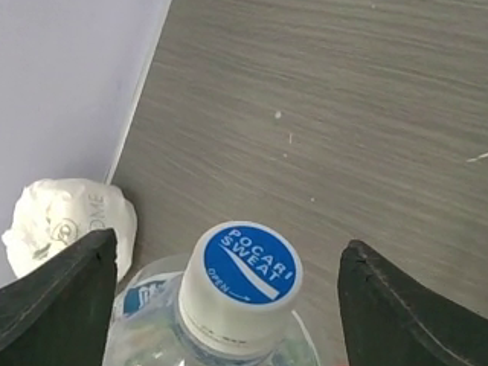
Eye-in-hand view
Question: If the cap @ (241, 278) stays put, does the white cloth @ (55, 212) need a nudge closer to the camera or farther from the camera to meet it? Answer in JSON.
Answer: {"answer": "closer"}

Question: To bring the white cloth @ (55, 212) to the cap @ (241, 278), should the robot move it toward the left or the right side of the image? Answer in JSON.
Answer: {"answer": "right"}

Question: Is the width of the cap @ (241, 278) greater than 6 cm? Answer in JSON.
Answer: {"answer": false}

